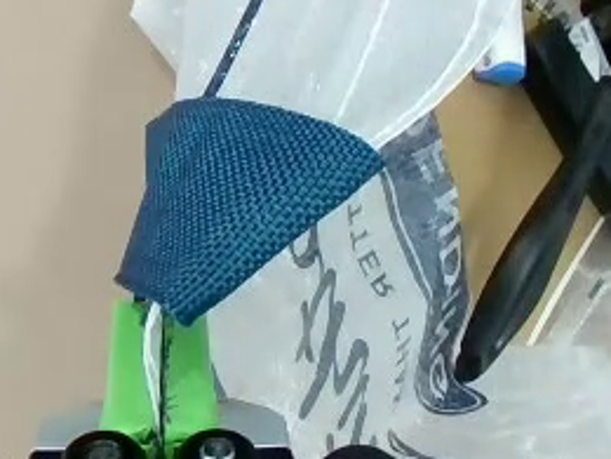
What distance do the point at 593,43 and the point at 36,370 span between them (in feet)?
0.878

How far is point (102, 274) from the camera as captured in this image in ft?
1.106

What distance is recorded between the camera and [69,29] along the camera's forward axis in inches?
13.34

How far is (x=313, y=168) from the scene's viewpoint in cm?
13.1

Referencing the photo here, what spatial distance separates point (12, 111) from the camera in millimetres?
332

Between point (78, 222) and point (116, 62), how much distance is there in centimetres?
6.8

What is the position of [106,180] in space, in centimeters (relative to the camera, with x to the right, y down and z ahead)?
(-8.1, -2.0, 34.0)

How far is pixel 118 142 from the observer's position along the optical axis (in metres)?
0.341

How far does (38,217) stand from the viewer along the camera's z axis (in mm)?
333

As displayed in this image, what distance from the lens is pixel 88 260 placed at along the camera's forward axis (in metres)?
0.336

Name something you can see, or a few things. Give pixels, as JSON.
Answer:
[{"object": "navy handle", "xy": [238, 201]}]

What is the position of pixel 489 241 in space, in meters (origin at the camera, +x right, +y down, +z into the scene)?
(0.081, 0.006, 0.369)

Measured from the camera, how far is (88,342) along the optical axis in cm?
33.5
